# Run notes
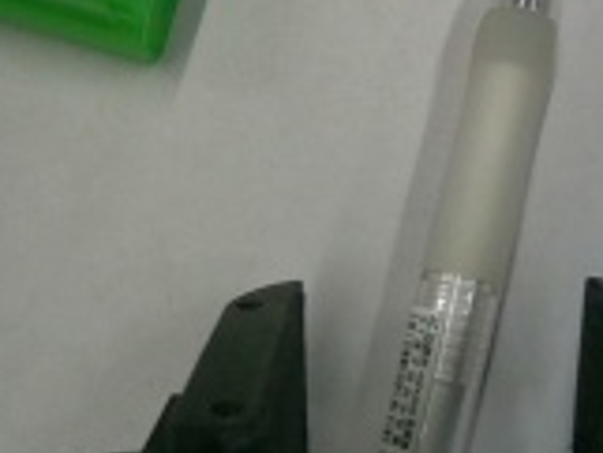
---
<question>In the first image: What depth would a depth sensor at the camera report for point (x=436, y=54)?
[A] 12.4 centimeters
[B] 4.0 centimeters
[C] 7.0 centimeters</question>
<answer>[A]</answer>
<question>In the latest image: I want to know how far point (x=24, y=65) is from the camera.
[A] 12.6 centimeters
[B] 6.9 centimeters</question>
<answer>[A]</answer>
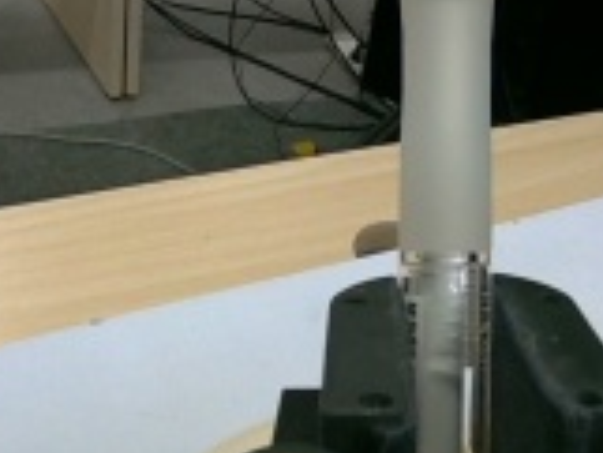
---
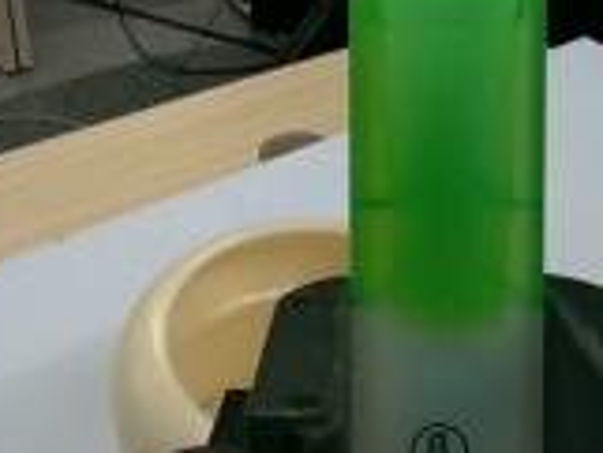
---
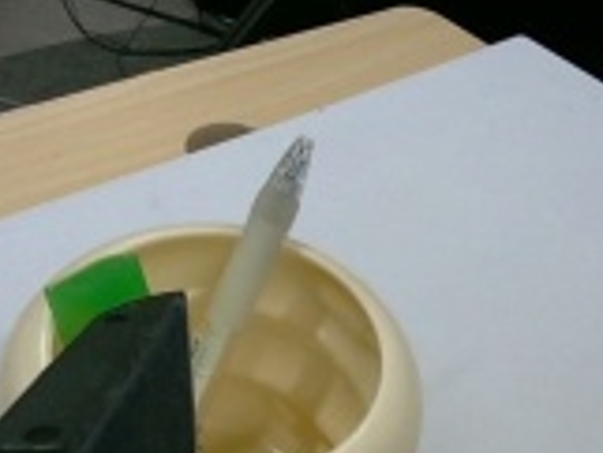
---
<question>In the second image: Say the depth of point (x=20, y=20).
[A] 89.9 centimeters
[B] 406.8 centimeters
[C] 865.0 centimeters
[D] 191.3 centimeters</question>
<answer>[D]</answer>
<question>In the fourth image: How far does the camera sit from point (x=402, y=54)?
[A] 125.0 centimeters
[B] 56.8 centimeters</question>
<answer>[B]</answer>
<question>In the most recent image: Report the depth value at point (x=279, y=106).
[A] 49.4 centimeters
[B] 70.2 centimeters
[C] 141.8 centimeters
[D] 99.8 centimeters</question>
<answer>[A]</answer>
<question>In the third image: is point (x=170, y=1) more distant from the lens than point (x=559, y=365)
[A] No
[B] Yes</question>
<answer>[B]</answer>
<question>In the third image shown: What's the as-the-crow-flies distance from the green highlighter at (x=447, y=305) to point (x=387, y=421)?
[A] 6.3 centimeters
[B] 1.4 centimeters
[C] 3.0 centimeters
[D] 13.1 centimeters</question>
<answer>[B]</answer>
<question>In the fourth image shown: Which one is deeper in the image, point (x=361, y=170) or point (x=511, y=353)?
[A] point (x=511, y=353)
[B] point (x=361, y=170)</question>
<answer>[B]</answer>
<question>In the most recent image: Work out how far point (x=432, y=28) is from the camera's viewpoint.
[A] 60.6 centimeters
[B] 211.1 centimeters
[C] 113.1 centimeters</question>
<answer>[A]</answer>
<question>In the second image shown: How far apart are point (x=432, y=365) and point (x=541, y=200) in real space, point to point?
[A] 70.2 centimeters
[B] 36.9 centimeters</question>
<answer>[B]</answer>
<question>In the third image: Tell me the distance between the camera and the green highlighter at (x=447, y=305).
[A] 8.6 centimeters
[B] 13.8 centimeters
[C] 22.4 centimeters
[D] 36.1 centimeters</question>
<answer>[A]</answer>
